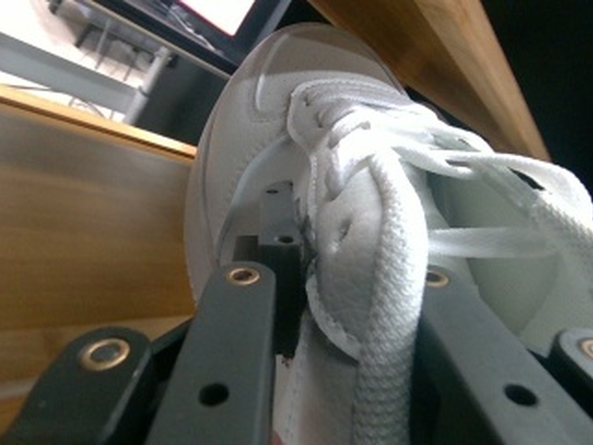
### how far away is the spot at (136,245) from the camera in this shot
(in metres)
0.237 meters

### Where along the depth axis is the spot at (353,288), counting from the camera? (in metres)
0.080 meters

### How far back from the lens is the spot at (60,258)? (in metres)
0.191 meters

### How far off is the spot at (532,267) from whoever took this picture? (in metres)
0.101 meters

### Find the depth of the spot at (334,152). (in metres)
0.107 meters

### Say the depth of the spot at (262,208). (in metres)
0.102 meters

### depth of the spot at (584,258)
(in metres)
0.090 meters

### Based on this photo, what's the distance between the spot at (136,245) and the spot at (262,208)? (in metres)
0.161 meters

